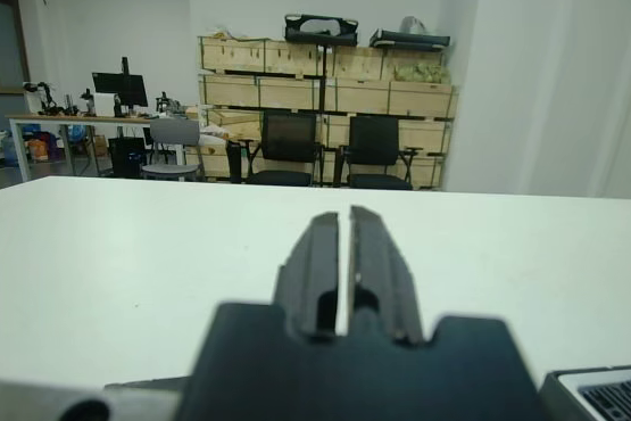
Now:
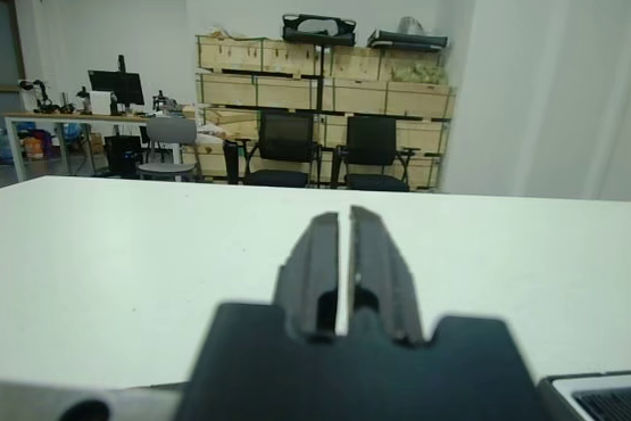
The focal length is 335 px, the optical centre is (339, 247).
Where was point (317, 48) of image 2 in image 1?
[320, 48]
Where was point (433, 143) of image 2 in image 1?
[436, 143]
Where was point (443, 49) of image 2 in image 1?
[446, 48]
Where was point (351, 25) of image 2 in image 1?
[353, 25]
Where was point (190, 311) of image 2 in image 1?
[192, 307]
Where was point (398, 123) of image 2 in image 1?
[401, 123]
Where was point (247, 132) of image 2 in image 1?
[250, 133]
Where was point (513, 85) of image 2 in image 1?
[516, 84]
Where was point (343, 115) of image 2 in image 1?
[346, 115]
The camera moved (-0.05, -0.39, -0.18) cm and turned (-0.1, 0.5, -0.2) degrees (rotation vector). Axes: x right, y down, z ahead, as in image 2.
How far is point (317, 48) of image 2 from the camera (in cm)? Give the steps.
Same point in image 1: (320, 48)
Lens distortion: small
Without the rotation = (320, 48) rotated by (0.1, -0.5, 0.2) degrees = (318, 47)
Shift in x = 318 - 317 = 1 px, too small to triangulate
Estimated depth ≈ 282.0 cm
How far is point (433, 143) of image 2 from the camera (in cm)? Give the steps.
Same point in image 1: (436, 143)
Lens distortion: small
Without the rotation = (436, 143) rotated by (0.1, -0.5, 0.2) degrees = (433, 143)
Shift in x = 433 - 433 = 0 px, too small to triangulate
Estimated depth ≈ 285.1 cm
